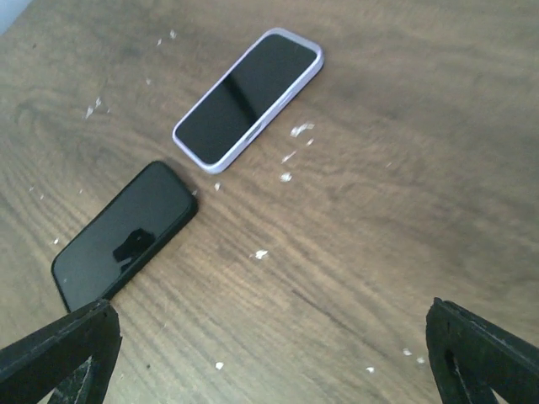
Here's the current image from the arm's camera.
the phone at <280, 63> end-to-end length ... 16 centimeters.
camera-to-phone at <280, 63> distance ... 31 centimeters.
